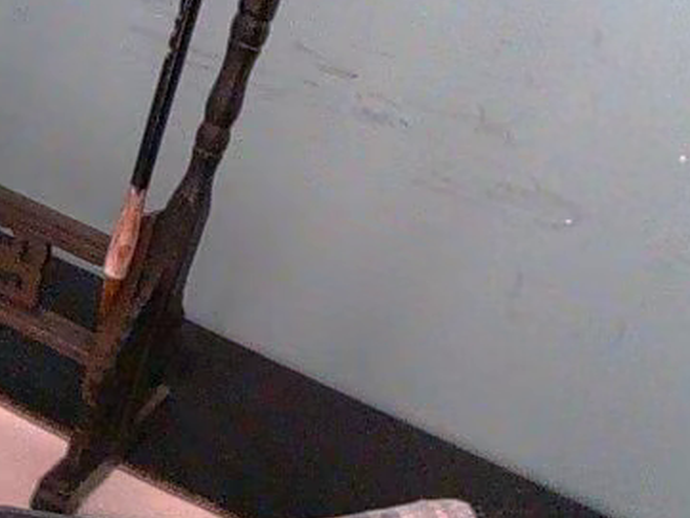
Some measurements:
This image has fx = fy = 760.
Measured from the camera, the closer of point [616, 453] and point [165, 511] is point [165, 511].
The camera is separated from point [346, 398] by 46.9cm.
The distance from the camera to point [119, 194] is 47.7cm.
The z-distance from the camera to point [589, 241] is 42.2cm.
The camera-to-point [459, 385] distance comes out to 46.2cm.
